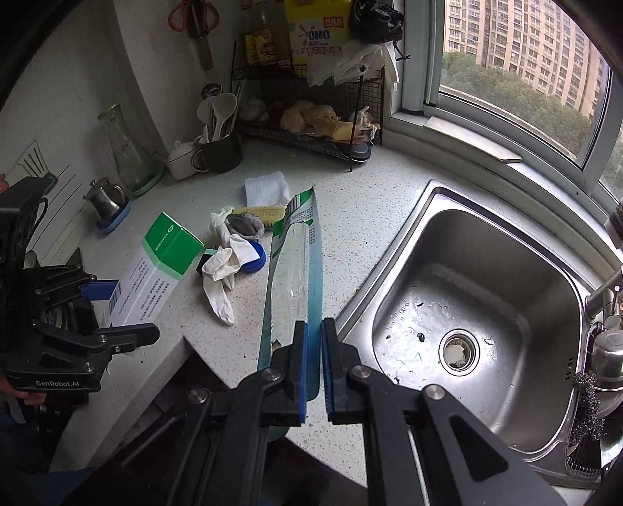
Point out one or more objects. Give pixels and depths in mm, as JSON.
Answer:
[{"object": "bench", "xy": [351, 218], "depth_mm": 373}, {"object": "torn teal blister package", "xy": [300, 269], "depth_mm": 153}, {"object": "sink", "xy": [479, 288], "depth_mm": 457}]

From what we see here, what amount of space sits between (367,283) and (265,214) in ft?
0.60

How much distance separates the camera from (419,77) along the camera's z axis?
363 mm

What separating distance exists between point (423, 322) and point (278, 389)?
0.46m

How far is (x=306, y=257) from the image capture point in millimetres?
156

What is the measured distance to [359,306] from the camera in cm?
28.9

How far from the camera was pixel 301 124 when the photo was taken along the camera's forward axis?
42.4 cm

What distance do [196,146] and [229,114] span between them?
113 mm

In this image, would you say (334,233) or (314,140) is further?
(314,140)

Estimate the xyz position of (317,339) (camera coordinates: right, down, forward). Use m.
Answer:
(0.002, 0.038, 0.119)

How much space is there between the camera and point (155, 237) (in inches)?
5.74

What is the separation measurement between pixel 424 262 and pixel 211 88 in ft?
2.16

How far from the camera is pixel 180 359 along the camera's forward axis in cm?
29.7

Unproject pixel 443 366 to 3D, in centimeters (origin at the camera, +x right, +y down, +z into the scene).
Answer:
(26.9, 20.6, 40.5)

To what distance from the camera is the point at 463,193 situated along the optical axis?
1.265 feet

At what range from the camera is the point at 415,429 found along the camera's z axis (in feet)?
0.20

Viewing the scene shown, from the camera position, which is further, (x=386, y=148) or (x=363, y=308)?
(x=386, y=148)
